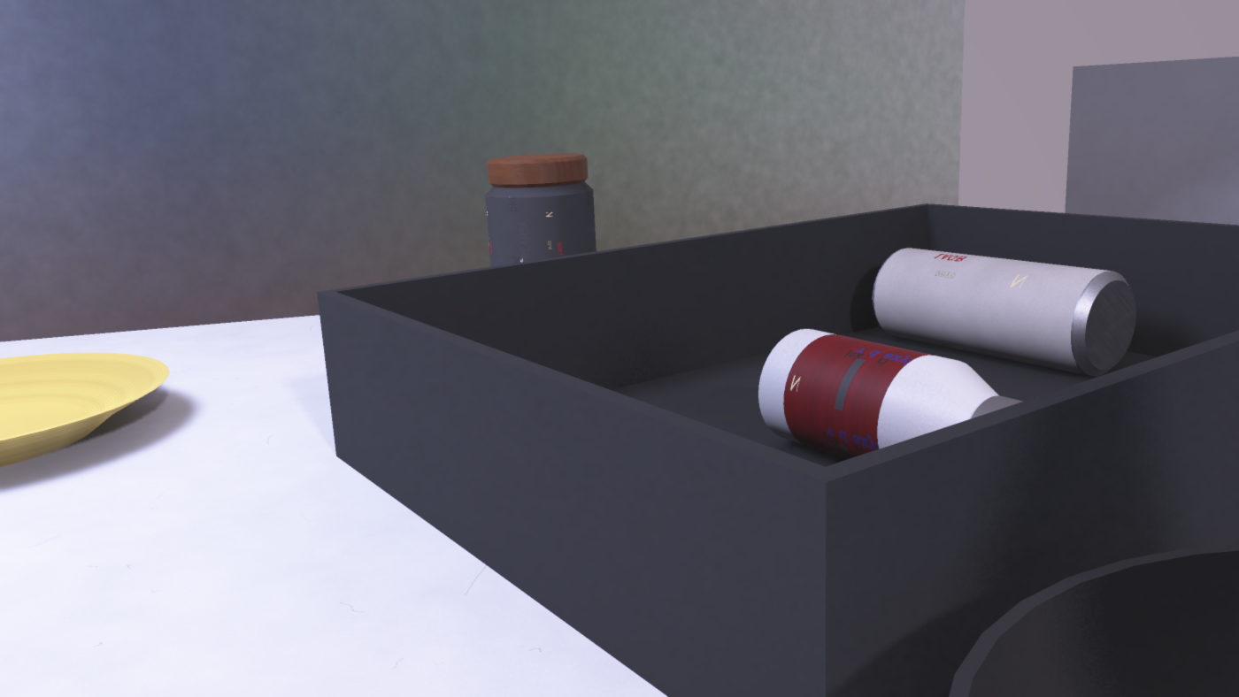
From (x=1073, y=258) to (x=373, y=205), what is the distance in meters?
2.760

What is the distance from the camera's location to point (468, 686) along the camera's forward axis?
27.4 cm

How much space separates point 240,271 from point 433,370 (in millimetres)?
2732

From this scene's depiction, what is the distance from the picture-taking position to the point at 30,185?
2519mm

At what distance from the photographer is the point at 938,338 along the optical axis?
1.883 feet

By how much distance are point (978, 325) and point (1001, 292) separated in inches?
0.86

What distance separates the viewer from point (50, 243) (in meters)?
2.567

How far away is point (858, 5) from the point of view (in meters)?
4.467

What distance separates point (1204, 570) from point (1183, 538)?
0.084m

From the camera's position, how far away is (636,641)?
27.3 centimetres

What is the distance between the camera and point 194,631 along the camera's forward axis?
31.0 centimetres

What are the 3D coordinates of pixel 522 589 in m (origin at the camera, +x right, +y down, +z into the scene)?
(-0.031, 0.076, 0.325)

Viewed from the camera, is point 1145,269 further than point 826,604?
Yes

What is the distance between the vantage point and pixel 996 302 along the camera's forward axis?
532 mm

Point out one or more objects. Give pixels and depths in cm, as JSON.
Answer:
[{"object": "can", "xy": [1007, 309], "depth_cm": 52.7}]

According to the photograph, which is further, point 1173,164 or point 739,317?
point 1173,164

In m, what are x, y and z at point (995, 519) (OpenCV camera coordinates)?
(0.087, 0.040, 0.238)

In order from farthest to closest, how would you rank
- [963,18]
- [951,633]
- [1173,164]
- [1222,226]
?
[963,18]
[1173,164]
[1222,226]
[951,633]
